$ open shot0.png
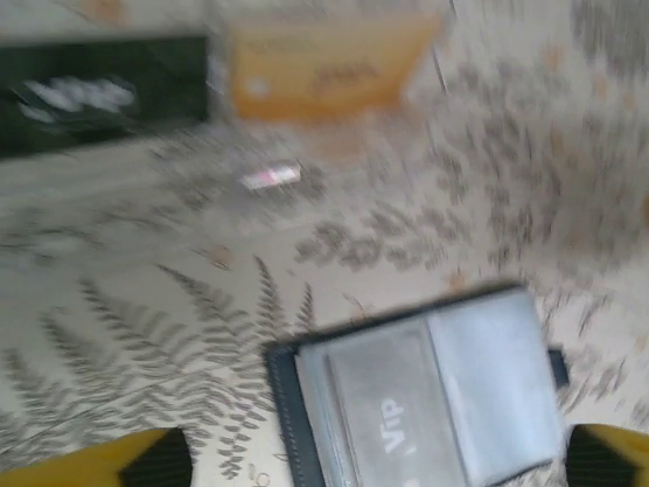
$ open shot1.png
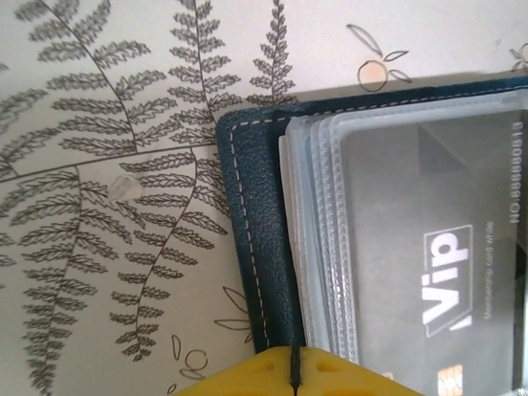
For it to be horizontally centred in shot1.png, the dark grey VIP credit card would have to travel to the left.
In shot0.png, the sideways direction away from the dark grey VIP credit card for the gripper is right.
